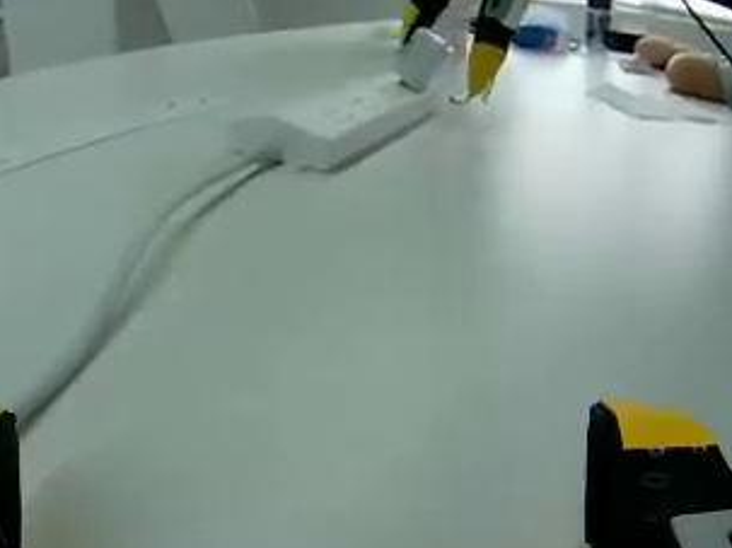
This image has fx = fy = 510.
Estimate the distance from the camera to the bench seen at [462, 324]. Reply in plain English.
Close to 18.9 cm.

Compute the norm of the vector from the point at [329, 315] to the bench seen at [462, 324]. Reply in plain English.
Somewhere around 5.0 cm.

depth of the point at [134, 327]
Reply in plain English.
Roughly 17.2 cm.

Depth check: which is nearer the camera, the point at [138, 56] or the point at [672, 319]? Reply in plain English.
The point at [672, 319] is closer to the camera.

